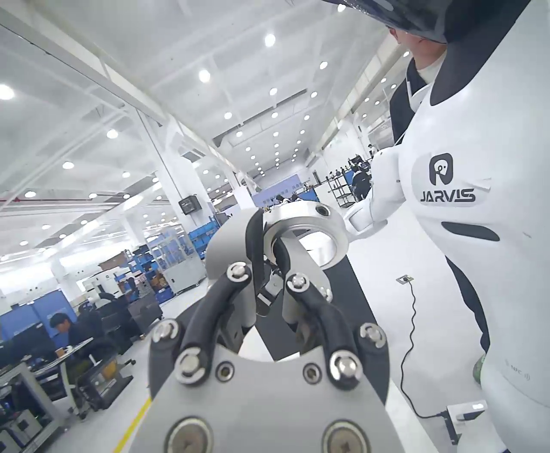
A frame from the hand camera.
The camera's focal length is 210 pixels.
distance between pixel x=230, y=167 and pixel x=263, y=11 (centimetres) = 410.4
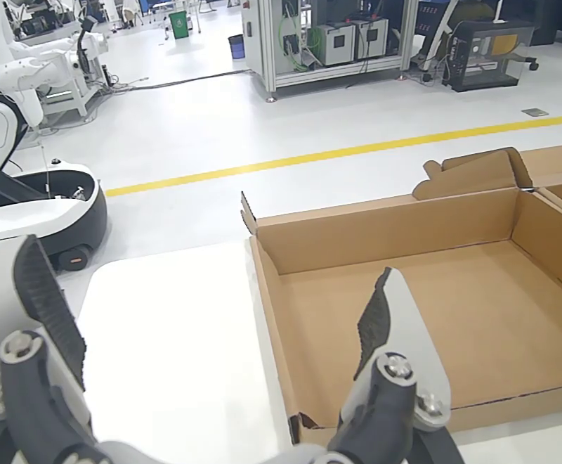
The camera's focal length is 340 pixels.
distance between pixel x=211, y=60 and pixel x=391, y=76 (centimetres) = 237.3
